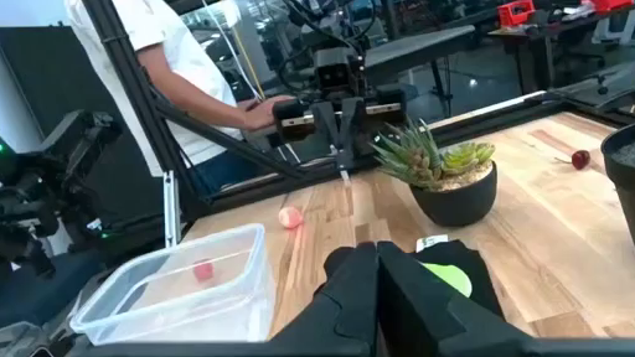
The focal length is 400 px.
Q: From the camera's point of view, which is nearer: the spot at pixel (484, 226) or the spot at pixel (537, 21)? Reply in plain English.
A: Comparing the spot at pixel (484, 226) and the spot at pixel (537, 21), the smaller distance from the camera belongs to the spot at pixel (484, 226).
Q: how far away is the spot at pixel (540, 314) from the camera in this shot
Reply in plain English.
A: The distance from the camera to the spot at pixel (540, 314) is 30.2 centimetres.
Q: How far is the spot at pixel (494, 208) from me, looking through this camera? Reply in plain English.
A: Relative to the camera, the spot at pixel (494, 208) sits at a depth of 47.3 centimetres.
Q: In terms of distance from the camera, does the spot at pixel (555, 50) exceed the spot at pixel (128, 227)? Return a boolean.
A: True
Q: Distance from the spot at pixel (540, 314) to the spot at pixel (128, 227)? Reply in plain English.
A: From the spot at pixel (128, 227) to the spot at pixel (540, 314) it is 78.7 centimetres.
